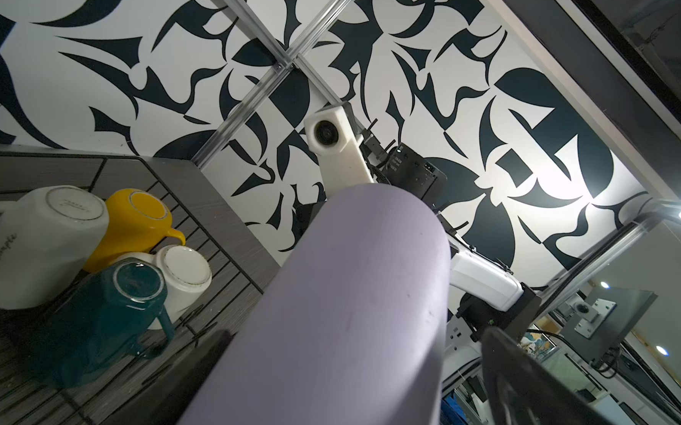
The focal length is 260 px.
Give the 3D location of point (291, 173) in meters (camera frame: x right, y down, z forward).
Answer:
(-0.156, -0.121, 0.835)

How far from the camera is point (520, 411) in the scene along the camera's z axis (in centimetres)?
7.3

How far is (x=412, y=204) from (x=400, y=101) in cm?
71.7

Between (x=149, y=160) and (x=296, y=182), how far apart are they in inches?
15.10

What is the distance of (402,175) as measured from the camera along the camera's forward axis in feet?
0.900

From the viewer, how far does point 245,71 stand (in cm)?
71.9

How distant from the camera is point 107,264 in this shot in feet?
1.210

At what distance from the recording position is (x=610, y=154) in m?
0.669

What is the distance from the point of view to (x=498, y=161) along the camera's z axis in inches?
28.46

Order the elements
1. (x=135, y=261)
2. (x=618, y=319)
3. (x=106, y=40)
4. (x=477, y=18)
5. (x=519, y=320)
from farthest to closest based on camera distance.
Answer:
(x=477, y=18)
(x=618, y=319)
(x=106, y=40)
(x=519, y=320)
(x=135, y=261)

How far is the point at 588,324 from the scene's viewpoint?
0.669m

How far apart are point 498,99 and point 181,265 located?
2.778 feet

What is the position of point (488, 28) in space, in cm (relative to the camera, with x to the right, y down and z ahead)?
(43.0, -49.8, 68.9)

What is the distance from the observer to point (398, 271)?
92 mm

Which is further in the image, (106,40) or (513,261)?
(513,261)

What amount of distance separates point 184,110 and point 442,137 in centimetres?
71.6

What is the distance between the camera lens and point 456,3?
0.697 metres

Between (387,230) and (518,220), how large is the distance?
80.6cm

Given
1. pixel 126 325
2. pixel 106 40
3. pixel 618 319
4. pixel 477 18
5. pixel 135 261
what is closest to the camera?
pixel 126 325

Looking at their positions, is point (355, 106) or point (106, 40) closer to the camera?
point (106, 40)

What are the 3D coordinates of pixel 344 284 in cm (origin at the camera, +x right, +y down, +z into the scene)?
(0.2, 2.1, 8.3)

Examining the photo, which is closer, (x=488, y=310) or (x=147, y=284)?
(x=147, y=284)

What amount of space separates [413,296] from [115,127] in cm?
73.1
